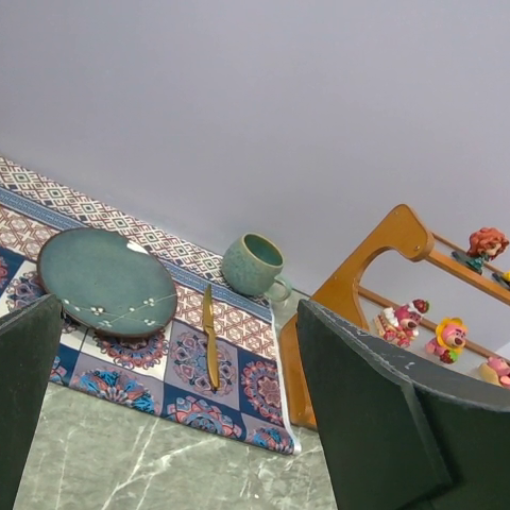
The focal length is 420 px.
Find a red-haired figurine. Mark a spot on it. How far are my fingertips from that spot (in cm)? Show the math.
Where the fingertips would meet: pixel (178, 307), depth ≈ 14.9 cm
Red-haired figurine: pixel (488, 241), depth ≈ 54.5 cm
Ahead = object depth - fingertip depth = 54.5 - 14.9 = 39.6 cm
Right of the fingertips ≈ 39.4 cm
Down from the fingertips ≈ -3.9 cm
Total distance = √(ahead² + right² + down²) = √(39.6² + 39.4² + (-3.9)²) = 56.0 cm
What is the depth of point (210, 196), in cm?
78.6
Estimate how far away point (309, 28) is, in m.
0.610
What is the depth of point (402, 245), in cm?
54.5
